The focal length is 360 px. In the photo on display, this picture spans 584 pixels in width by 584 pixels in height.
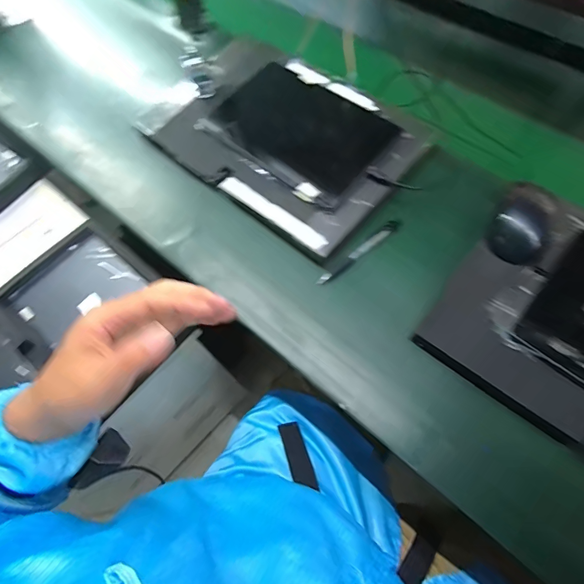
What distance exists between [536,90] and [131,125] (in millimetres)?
740

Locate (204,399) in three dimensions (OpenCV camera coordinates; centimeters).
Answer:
(-19.9, 24.5, 83.0)

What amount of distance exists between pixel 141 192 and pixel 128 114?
13.9 centimetres

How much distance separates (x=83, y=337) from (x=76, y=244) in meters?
0.46

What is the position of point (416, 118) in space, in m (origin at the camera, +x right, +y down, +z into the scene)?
(0.185, -0.257, 0.541)

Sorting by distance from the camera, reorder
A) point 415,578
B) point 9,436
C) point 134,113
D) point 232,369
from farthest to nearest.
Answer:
point 232,369 → point 134,113 → point 415,578 → point 9,436

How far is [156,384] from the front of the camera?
2.211 feet

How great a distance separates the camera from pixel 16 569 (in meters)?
0.21

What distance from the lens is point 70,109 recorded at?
71.0cm

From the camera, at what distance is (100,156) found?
57.3cm

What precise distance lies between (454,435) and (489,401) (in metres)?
0.08

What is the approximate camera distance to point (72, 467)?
295 millimetres

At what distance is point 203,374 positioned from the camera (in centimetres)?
76.4

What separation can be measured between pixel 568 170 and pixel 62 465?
83.1 cm

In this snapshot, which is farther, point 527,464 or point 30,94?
point 30,94

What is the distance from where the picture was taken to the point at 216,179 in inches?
20.34

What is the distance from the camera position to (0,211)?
2.256ft

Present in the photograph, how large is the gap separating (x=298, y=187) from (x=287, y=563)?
0.41 metres

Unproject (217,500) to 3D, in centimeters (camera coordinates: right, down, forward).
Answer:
(-7.5, 21.1, 36.9)

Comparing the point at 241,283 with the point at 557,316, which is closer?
the point at 241,283

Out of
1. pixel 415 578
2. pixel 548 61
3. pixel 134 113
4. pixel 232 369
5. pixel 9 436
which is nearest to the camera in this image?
pixel 9 436

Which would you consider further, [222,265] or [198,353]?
[198,353]

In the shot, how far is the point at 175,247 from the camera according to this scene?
0.51m
